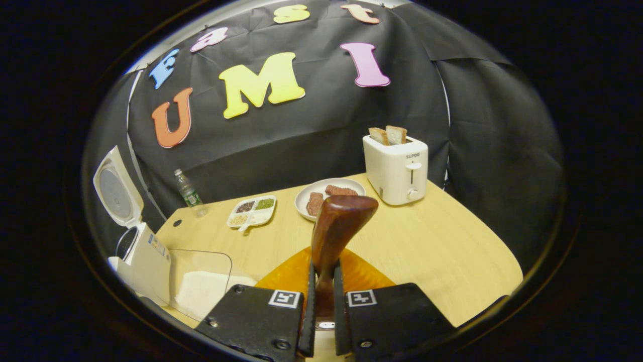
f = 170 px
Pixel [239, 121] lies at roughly fifty-five centimetres from the camera.
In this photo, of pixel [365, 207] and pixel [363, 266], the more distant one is pixel [363, 266].
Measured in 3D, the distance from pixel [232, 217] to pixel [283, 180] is twenty-nine centimetres.
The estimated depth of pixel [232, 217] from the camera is forty-five centimetres.
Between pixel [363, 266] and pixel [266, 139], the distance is sixty-two centimetres.
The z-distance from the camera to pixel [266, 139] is sixty centimetres.
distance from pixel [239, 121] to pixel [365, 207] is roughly sixty-eight centimetres
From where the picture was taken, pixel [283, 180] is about sixty-seven centimetres away.
